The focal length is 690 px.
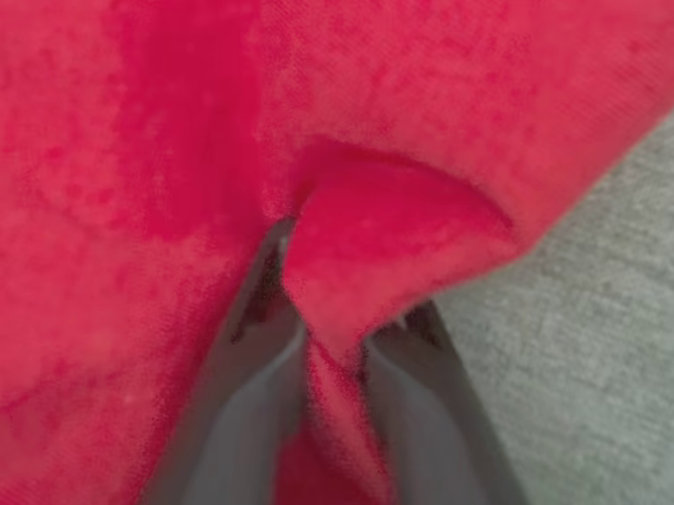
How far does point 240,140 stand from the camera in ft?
0.327

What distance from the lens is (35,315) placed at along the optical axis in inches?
3.92

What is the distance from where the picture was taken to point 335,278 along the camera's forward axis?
84 millimetres

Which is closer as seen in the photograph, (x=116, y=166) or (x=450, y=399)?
(x=450, y=399)

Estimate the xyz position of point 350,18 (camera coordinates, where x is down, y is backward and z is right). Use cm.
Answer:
(-3.1, -8.7, 0.2)

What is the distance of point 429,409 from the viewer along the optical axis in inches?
2.84

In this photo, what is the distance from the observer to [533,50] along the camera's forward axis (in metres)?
0.083

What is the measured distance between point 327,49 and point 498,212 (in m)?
0.031

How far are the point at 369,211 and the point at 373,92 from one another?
0.052 feet

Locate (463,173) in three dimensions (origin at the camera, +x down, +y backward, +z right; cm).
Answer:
(-1.0, -8.9, 1.6)

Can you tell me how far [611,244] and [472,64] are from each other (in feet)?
0.099

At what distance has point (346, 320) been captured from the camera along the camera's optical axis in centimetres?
8.3

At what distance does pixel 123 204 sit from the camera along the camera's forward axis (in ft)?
0.334

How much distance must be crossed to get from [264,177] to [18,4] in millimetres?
49

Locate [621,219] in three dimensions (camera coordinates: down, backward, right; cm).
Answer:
(-0.4, -9.1, 3.7)

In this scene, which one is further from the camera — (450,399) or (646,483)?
(646,483)

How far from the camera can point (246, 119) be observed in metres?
0.099

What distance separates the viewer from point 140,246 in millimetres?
101

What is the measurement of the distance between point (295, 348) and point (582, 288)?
4.0 cm
